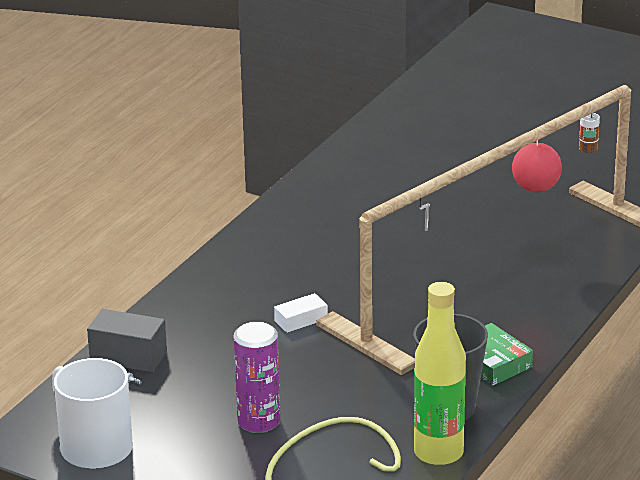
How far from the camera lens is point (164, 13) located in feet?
16.891

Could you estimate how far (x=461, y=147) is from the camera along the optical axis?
325.2 cm

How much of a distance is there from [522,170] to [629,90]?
0.216 m

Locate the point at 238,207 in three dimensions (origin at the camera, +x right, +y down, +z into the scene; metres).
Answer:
(-0.167, -0.067, 4.415)

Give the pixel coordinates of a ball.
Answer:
(536, 167)

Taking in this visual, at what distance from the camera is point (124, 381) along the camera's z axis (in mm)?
2596

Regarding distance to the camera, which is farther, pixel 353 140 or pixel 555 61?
pixel 555 61

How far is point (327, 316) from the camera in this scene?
284.2 centimetres

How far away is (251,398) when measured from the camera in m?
2.613

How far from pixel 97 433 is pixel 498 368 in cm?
51.6

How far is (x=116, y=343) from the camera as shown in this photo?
108.34 inches

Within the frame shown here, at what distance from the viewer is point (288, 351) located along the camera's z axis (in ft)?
9.169

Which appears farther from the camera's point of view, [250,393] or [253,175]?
[253,175]

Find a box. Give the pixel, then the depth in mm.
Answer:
(128,339), 2742 mm

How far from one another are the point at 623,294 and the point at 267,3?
1478mm

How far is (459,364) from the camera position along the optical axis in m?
2.520

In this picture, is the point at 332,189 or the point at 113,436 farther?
the point at 332,189

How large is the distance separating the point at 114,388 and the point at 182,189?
1.880m

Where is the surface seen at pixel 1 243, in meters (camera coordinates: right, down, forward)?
(-0.636, 0.007, 4.309)
